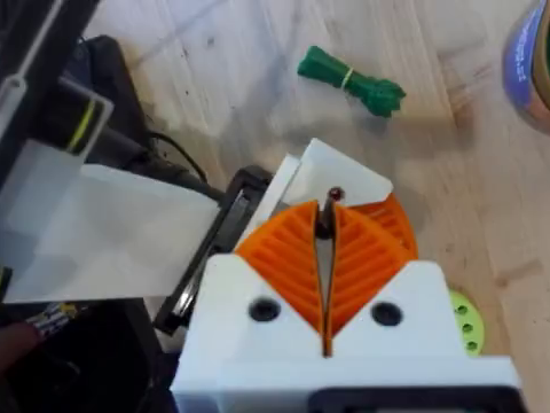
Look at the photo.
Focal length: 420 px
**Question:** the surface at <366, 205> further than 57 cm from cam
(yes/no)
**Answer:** No.

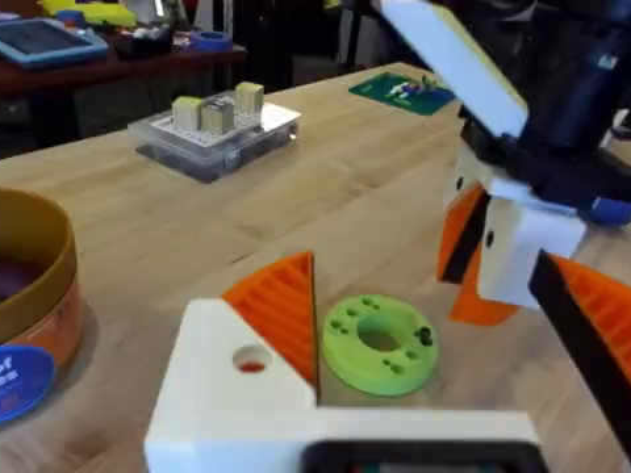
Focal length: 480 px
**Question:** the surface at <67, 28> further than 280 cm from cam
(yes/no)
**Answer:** No.

